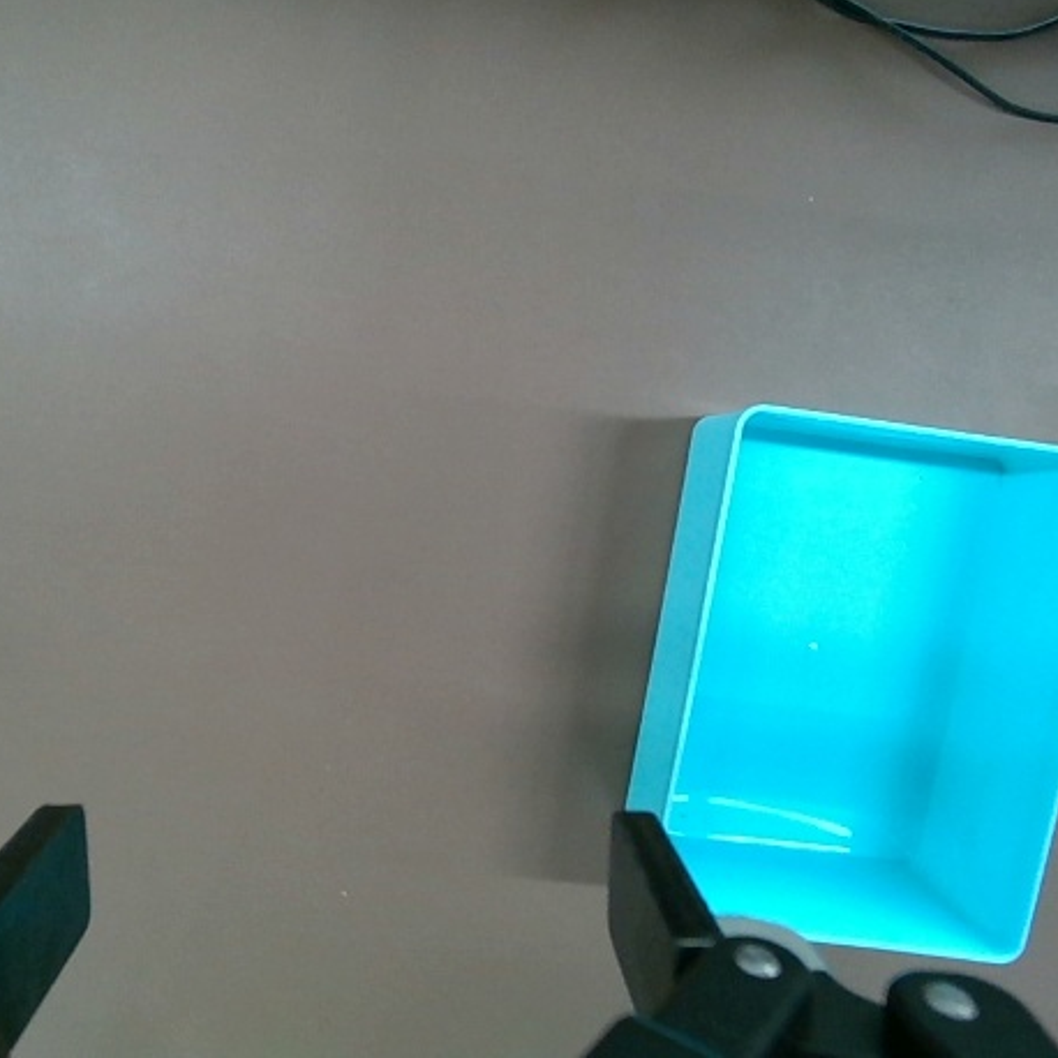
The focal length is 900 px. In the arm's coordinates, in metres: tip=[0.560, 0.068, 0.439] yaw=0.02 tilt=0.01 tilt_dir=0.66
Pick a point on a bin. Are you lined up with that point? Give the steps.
Bin: pixel (689, 620)
Where the gripper would land: (387, 525)
Gap right in the image: about 0.186 m
Gap up in the image: about -0.055 m
Image right, in the arm's axes = (cos(yaw), sin(yaw)) = (cos(0.02), sin(0.02)) = (1.000, 0.020)
Image up, in the arm's axes = (-sin(yaw), cos(yaw)) = (-0.020, 1.000)
Move = gap right * image right + gap up * image up = 0.186 * (1.000, 0.020) + (-0.055) * (-0.020, 1.000) = (0.187, -0.051) m
Target = tip + move = (0.560, 0.068) + (0.187, -0.051) = (0.747, 0.017) m
Distance to move = sqrt(0.187^2 + (-0.051)^2) = 0.194 m
Lined up (within 0.02 m)? 0.194 >= 0.02, so no
